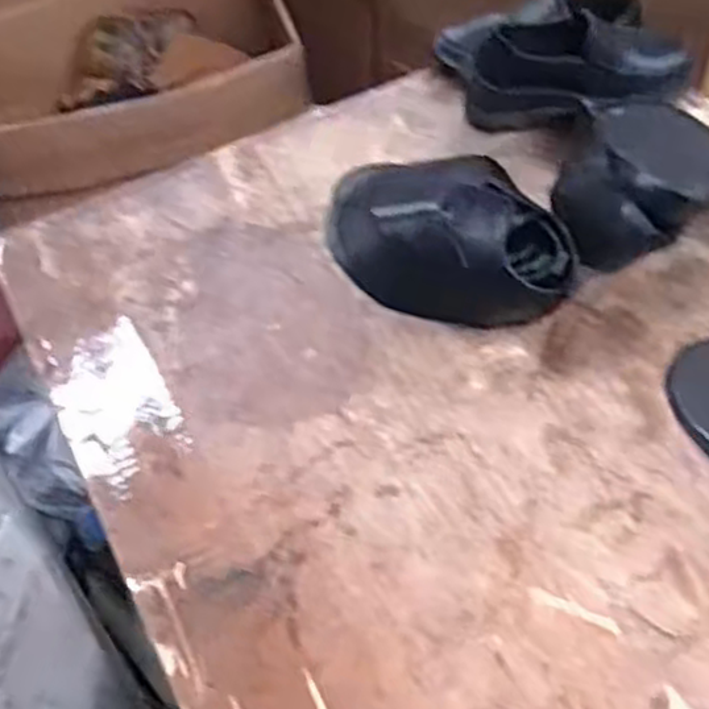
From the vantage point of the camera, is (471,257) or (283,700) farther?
(471,257)

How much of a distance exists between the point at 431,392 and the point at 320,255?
196mm

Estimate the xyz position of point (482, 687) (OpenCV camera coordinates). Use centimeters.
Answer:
(9.0, 24.0, 69.8)

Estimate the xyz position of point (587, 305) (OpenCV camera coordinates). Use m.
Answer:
(0.224, -0.050, 0.919)

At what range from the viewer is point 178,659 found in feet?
2.32

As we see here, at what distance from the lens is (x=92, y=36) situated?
5.675ft

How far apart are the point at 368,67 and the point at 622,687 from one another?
1.19m

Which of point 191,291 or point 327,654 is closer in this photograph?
point 327,654

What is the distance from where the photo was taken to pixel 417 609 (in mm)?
734

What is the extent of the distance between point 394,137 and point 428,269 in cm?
23.3

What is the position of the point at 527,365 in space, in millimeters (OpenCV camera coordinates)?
(157, 8, 866)

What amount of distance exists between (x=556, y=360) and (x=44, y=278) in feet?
1.70

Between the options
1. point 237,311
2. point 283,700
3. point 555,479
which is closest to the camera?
point 283,700

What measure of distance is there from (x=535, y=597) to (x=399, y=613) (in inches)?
4.14

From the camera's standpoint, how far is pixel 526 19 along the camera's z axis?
3.580 ft

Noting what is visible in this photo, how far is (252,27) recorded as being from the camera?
5.914ft

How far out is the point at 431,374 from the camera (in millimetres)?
864

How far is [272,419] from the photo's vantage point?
849 mm

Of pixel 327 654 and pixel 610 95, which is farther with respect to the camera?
pixel 610 95

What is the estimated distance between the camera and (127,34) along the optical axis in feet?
5.75

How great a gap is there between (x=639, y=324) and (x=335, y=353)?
0.934ft

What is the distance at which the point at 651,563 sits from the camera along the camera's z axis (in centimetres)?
75.5

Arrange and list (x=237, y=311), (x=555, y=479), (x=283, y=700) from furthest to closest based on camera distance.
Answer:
(x=237, y=311), (x=555, y=479), (x=283, y=700)
